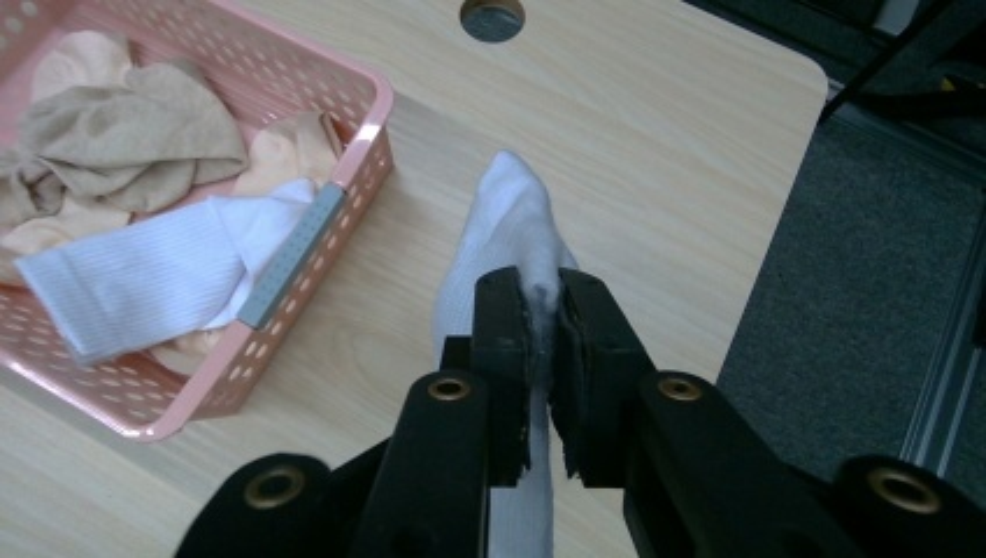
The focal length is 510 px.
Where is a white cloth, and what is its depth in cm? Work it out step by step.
Location: (149, 282)
Opposite edges: (162, 215), (198, 328)
Apparent span = √((198 - 162)² + (328 - 215)²) = 119 px
Physical span ≈ 6.9 cm
Distance = focal length × physical span / apparent span = 510 × 6.9 / 119 = 29.6 cm
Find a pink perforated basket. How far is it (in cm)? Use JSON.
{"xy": [275, 75], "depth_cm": 31.9}
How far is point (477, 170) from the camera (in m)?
0.347
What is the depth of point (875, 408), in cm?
95.2
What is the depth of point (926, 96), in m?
1.034
